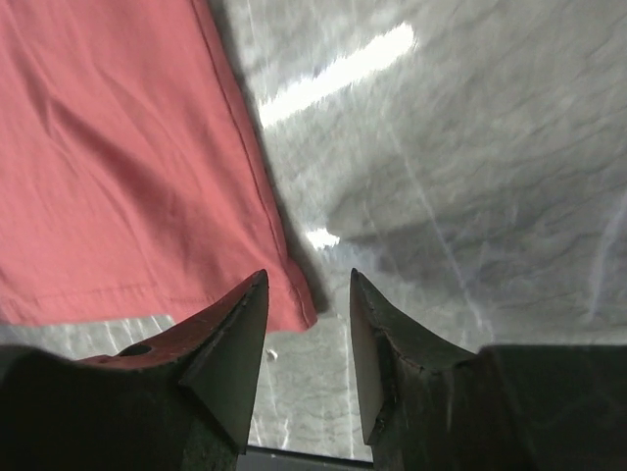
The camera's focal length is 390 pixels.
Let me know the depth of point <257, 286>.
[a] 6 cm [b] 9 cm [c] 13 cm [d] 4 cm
[c] 13 cm
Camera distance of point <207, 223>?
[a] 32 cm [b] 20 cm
[b] 20 cm
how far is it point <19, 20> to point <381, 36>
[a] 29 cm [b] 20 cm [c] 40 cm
[b] 20 cm
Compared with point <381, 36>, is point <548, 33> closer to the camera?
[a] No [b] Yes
[b] Yes
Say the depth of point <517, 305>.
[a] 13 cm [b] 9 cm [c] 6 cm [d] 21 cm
[a] 13 cm
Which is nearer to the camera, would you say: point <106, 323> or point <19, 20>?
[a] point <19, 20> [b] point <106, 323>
[a] point <19, 20>
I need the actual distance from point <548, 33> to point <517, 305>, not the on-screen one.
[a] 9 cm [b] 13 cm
[a] 9 cm
